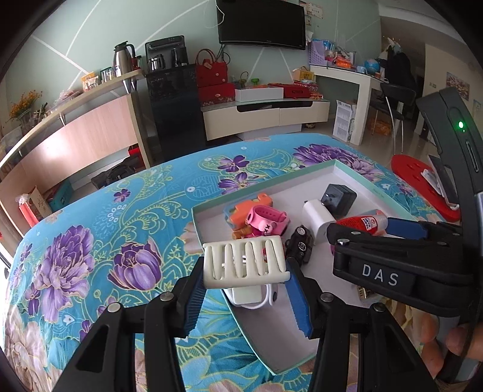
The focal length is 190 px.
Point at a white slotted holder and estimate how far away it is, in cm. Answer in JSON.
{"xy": [220, 274], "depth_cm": 10.2}
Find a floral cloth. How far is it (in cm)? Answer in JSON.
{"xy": [124, 242], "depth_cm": 24.7}
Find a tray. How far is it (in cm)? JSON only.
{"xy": [270, 331], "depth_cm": 15.7}
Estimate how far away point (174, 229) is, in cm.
26.5
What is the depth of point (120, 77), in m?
0.531
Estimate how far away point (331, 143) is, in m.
0.456
